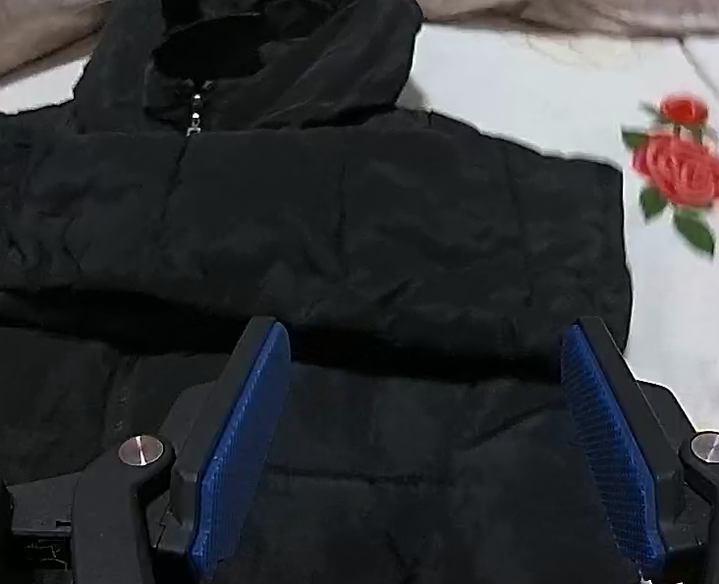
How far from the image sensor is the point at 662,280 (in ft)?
1.211

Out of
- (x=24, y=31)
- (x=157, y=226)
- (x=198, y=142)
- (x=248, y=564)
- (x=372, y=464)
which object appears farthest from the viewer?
(x=24, y=31)

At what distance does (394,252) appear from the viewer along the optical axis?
0.302m

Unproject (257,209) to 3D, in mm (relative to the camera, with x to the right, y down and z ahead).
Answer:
(-54, -42, 314)

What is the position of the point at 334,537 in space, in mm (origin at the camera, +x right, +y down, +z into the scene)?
(-13, 107, 246)

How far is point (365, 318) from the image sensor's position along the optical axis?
11.24 inches

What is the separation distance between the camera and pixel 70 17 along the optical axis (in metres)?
0.515

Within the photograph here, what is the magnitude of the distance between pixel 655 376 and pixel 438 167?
17.9cm

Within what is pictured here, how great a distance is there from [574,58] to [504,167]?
28.8 cm

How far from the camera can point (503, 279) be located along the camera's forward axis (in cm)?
30.0

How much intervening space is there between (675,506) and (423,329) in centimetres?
21.9

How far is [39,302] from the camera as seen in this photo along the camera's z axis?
0.306m

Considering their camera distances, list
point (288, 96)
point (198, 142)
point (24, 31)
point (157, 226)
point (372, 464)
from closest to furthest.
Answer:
1. point (372, 464)
2. point (157, 226)
3. point (198, 142)
4. point (288, 96)
5. point (24, 31)

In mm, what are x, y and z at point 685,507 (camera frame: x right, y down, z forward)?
(42, 31, 69)

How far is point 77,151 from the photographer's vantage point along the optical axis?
35.4 cm

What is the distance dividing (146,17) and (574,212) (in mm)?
369

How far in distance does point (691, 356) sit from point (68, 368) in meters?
0.358

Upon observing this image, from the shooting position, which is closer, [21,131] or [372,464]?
[372,464]

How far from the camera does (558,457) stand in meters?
0.268

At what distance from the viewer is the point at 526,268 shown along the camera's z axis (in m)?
0.306

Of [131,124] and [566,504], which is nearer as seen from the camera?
[566,504]

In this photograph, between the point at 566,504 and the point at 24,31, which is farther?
the point at 24,31

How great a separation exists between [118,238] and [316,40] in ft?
0.728
